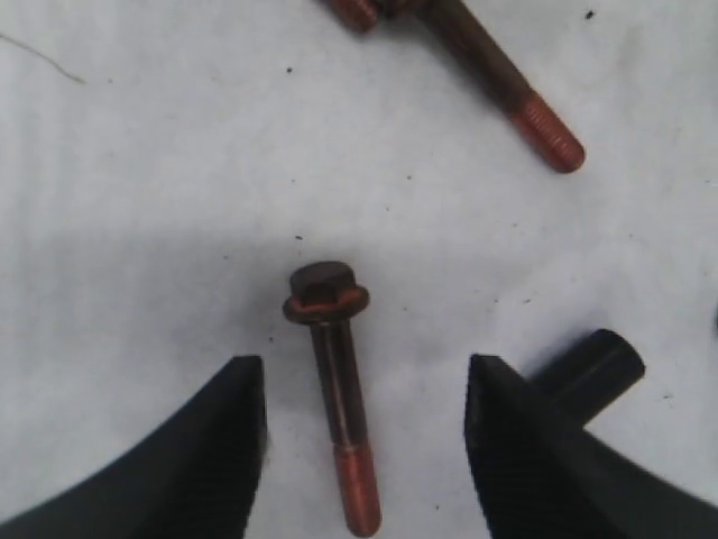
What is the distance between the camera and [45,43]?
0.108 m

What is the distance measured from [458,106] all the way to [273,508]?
0.366 feet

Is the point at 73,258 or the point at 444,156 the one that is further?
the point at 444,156

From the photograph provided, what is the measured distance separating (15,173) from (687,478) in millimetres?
221

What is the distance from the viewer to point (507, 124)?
0.148 meters

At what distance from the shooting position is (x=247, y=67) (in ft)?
0.399

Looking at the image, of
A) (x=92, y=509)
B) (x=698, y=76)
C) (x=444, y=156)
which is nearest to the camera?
(x=92, y=509)

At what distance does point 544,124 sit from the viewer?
0.468 ft

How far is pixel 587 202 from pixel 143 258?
12.1 cm

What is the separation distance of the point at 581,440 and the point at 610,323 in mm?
99

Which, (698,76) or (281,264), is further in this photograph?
(698,76)

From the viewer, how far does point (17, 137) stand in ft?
0.355

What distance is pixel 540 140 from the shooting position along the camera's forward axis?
145 mm

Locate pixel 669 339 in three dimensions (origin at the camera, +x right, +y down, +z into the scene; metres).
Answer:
(0.100, 0.030, 0.181)

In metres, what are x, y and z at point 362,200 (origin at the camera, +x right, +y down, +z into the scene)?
(0.001, -0.011, 0.136)

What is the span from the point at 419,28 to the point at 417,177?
0.117 feet

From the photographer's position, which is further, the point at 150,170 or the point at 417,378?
the point at 417,378

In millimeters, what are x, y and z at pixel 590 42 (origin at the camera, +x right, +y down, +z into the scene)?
(63, -56, 153)

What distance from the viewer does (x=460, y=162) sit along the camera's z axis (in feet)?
0.473

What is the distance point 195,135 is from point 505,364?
0.080 m

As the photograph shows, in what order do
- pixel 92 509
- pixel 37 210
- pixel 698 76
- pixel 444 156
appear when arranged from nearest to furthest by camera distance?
pixel 92 509 → pixel 37 210 → pixel 444 156 → pixel 698 76

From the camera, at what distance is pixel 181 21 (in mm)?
116

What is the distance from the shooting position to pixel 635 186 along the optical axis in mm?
166
